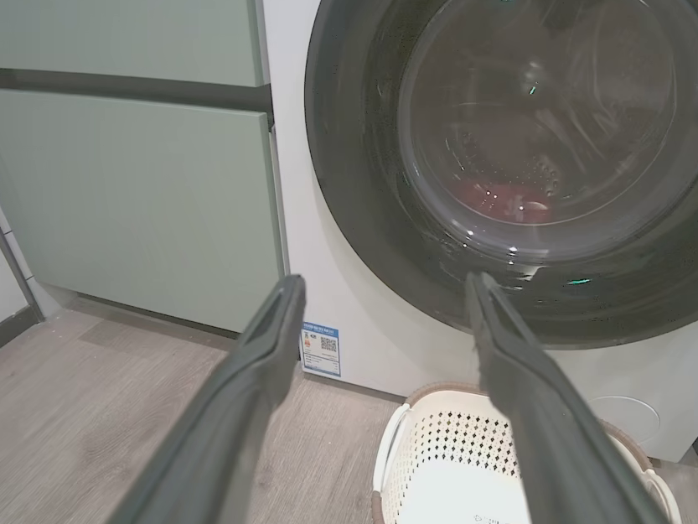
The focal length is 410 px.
> Which is nearest the camera out of the point at [167, 277] and the point at [387, 348]? Answer in JSON.
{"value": "point at [387, 348]"}
> Which is nearest the camera out of the point at [136, 457] and the point at [395, 198]? Answer in JSON.
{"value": "point at [395, 198]"}
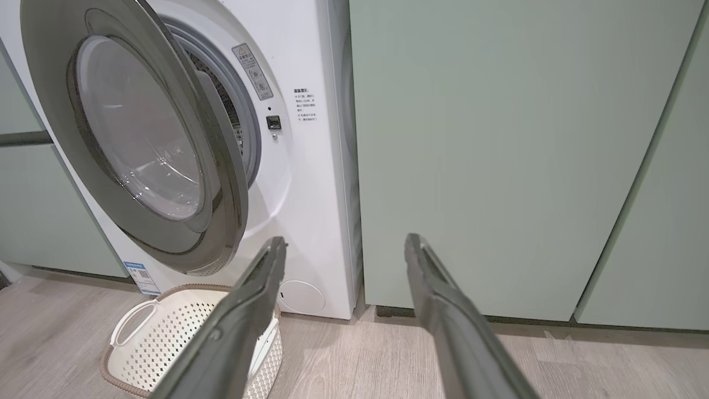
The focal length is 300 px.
> Which is nearest the camera out of the point at [94, 221] and the point at [263, 203]? Answer in JSON.
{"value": "point at [263, 203]"}
